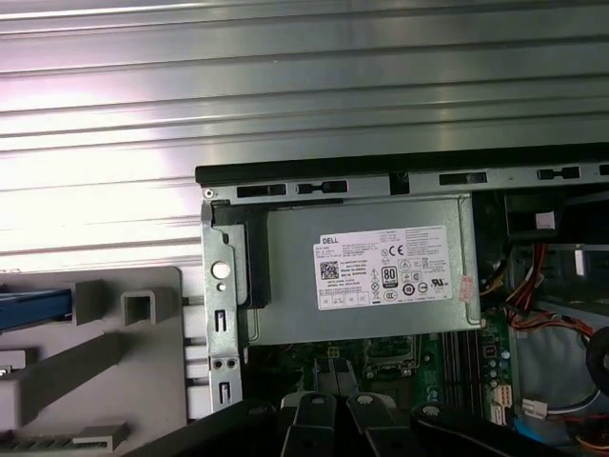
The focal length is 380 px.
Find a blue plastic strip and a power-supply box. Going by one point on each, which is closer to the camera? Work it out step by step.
Blue plastic strip: pixel (33, 307), depth: about 28.5 cm
Power-supply box: pixel (371, 276), depth: about 21.5 cm
Depths: 21.5 < 28.5
Closer to the camera: power-supply box
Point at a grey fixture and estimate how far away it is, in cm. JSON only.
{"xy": [133, 352], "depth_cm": 36.3}
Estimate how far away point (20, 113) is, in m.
0.378
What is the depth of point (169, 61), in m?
0.381
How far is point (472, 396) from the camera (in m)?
0.349
